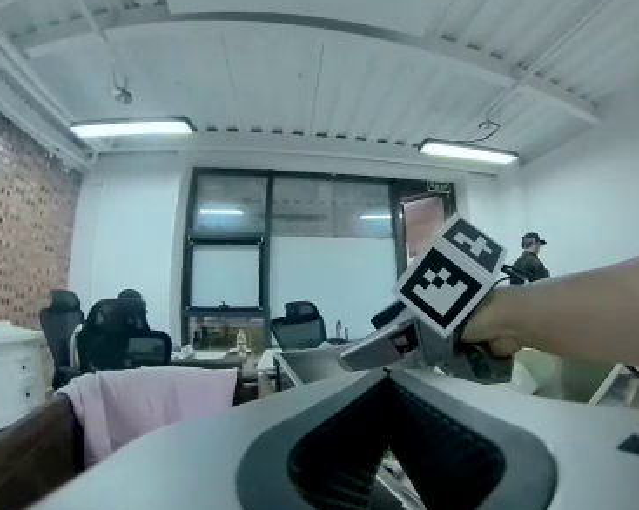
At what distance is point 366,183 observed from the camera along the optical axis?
11.254 ft

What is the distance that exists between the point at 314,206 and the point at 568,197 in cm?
321.2

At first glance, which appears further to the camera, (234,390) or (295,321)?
(295,321)

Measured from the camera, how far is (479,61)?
148.4 cm

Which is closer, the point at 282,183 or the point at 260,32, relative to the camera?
the point at 260,32

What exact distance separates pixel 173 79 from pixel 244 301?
91.94 inches

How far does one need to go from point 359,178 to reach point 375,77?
154.7cm

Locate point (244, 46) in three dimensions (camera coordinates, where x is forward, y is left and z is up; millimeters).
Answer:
(1709, 654, 1545)

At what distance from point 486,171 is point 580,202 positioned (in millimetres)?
1465

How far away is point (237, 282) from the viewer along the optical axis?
310.3cm

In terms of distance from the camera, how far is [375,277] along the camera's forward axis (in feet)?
10.630

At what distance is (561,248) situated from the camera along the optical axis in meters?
2.339

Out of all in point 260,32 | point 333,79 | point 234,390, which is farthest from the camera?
point 333,79

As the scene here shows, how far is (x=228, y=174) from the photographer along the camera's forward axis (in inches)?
129.05

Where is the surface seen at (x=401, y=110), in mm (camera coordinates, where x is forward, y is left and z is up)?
(2401, -785, 1510)

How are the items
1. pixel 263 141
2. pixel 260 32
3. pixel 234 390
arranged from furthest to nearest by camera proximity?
pixel 263 141
pixel 260 32
pixel 234 390

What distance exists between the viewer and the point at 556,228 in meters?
2.399

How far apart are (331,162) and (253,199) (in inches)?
41.82

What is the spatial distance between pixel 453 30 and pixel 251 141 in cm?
231.7

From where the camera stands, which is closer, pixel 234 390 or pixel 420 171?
pixel 234 390

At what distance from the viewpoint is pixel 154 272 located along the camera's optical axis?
273.1 centimetres

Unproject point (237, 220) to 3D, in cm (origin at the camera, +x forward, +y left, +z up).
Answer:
(321.3, 98.6, 40.6)

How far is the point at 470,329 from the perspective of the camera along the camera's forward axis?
0.206 m
